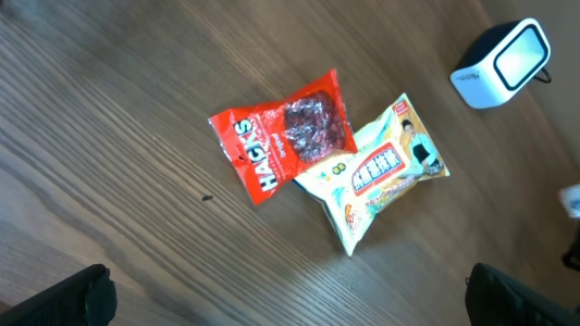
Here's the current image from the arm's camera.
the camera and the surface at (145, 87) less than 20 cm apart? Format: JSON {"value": false}
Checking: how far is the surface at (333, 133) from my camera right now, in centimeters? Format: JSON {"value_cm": 42.8}
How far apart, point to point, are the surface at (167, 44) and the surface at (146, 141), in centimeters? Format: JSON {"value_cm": 10.7}
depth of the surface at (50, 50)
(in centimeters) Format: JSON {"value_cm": 33.1}
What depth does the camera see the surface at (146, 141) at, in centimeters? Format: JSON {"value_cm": 37.7}
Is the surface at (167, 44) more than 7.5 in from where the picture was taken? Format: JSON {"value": true}
